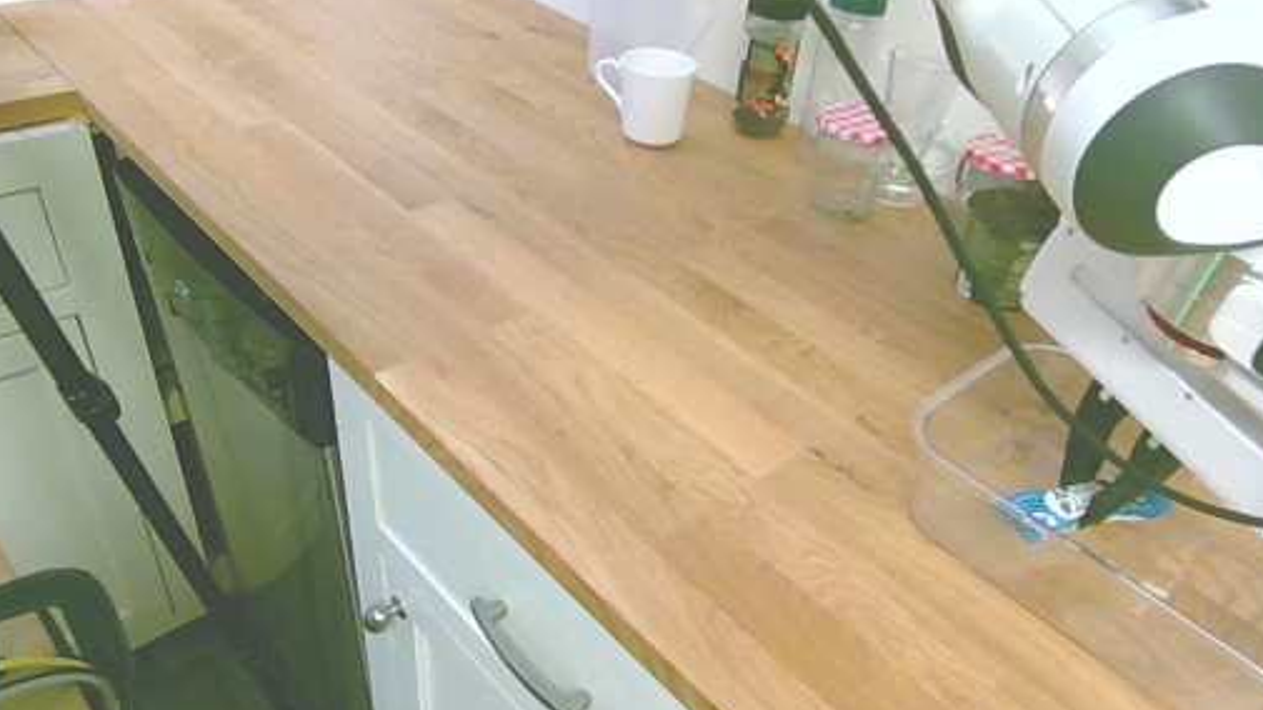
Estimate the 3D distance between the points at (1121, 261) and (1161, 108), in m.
0.179
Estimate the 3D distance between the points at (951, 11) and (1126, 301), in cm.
18.7
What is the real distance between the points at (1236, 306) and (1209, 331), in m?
0.019
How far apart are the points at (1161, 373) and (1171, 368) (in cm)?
0.7
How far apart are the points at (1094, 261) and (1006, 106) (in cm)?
14.8
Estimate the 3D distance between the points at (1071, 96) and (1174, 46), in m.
0.038
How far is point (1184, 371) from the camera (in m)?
0.493
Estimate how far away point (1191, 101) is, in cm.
34.2
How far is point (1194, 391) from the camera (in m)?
0.488
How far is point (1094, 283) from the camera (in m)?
0.533
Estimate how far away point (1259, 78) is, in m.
0.340
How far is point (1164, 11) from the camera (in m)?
0.363
